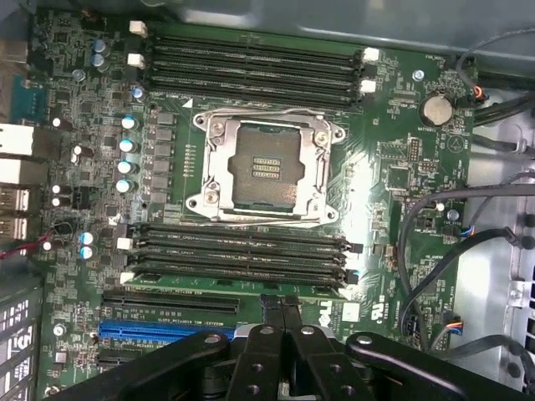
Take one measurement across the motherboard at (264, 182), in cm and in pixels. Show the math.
Real size ≈ 29.4 cm
Edges: (45, 203), (467, 163)
Size in pixels = √((467 - 45)² + (203 - 163)²) = 424 px
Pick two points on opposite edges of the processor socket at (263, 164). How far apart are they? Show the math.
Real size ≈ 8.4 cm
Edges: (204, 160), (328, 170)
Size in pixels = √((328 - 204)² + (170 - 160)²) = 124 px
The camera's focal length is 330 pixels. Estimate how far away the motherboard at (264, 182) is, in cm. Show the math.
Depth = focal length × real size / size in pixels = 330 × 29.4 / 424 = 22.9 cm
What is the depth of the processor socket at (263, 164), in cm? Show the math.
Depth = focal length × real size / size in pixels = 330 × 8.4 / 124 = 22.4 cm
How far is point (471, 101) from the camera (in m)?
0.22
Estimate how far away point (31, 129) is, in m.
0.19
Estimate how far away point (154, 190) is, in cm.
21.9
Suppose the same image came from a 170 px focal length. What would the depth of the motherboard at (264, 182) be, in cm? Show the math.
Depth = focal length × real size / size in pixels = 170 × 29.4 / 424 = 11.8 cm
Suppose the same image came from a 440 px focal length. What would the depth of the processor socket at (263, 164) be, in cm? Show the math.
Depth = focal length × real size / size in pixels = 440 × 8.4 / 124 = 29.8 cm
